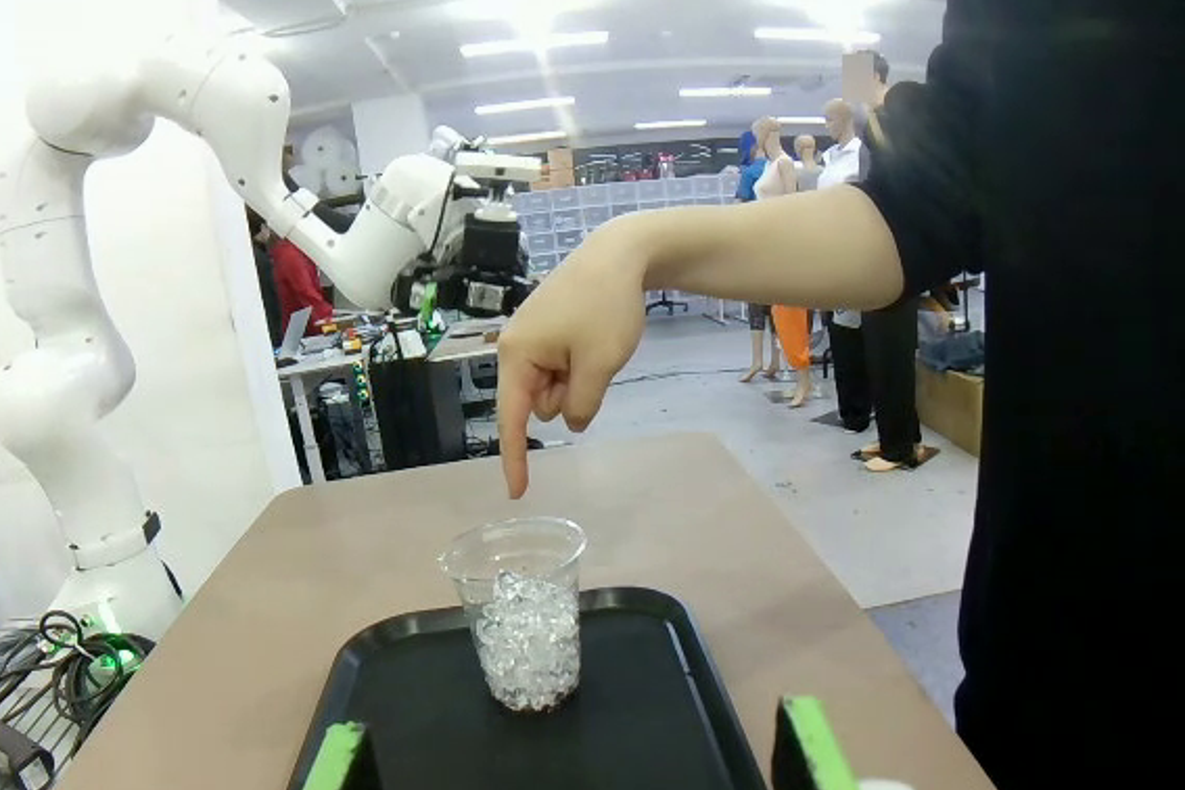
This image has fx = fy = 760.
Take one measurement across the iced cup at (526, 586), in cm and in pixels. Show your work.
True size ≈ 11.5 cm
Edge pixels: (500, 520), (569, 693)
Size in pixels = sqrt((569 - 500)^2 + (693 - 520)^2) = 186 px
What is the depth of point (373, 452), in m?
3.597
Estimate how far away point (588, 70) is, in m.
5.050
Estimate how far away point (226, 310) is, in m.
1.760
